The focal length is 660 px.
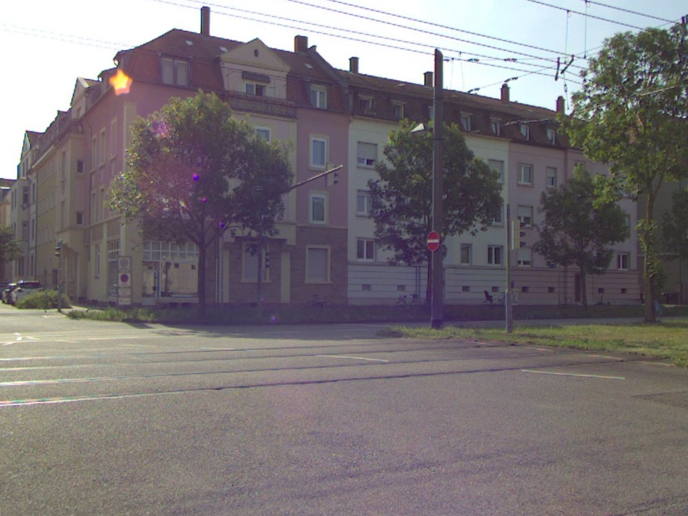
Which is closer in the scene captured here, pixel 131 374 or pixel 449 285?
pixel 131 374

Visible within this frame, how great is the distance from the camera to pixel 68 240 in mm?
43378

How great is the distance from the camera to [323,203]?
4331 cm

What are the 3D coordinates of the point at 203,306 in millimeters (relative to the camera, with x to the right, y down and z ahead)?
(-7224, 2396, 33374)

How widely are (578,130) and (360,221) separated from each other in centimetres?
1761

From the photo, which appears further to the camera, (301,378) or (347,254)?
(347,254)

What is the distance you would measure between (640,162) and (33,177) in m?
54.6

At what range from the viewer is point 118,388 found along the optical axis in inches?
305

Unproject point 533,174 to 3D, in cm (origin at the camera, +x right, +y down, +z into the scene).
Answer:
(1465, -629, 5467)

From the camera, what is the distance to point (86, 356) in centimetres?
1076

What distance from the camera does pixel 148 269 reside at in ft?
134

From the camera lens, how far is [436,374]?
9806mm

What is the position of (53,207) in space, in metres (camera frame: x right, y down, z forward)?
(-24.32, -4.12, 52.71)

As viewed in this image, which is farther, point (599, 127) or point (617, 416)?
point (599, 127)

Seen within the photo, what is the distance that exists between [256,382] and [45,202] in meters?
55.3

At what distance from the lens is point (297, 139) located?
139 feet

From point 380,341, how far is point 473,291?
120ft

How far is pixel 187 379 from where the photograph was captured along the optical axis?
27.9 ft

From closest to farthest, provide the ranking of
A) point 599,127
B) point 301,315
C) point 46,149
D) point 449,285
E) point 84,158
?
1. point 599,127
2. point 301,315
3. point 84,158
4. point 449,285
5. point 46,149

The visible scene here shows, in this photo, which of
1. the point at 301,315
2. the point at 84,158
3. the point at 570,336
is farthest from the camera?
the point at 84,158

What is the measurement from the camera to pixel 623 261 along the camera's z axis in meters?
61.0

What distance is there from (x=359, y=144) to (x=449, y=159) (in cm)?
1161

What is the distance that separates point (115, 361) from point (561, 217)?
4032 centimetres
